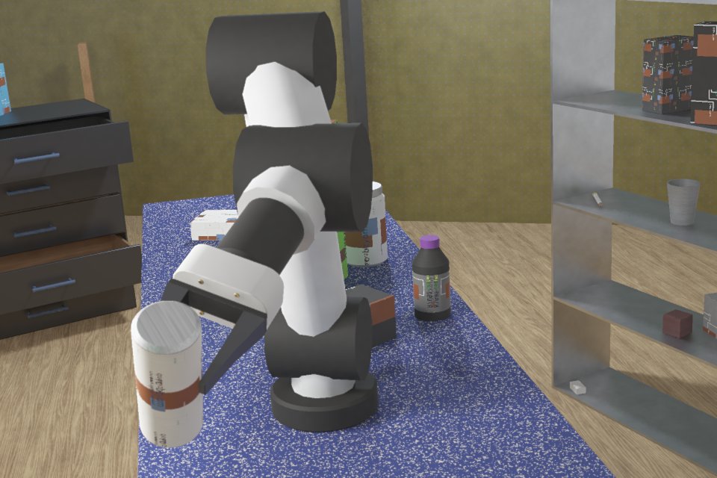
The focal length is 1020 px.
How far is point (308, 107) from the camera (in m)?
1.014
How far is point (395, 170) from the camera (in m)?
4.248
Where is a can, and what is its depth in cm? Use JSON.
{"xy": [168, 373], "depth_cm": 77.8}
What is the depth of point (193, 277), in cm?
87.3
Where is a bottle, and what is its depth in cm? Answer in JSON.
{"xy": [431, 281], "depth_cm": 156.9}
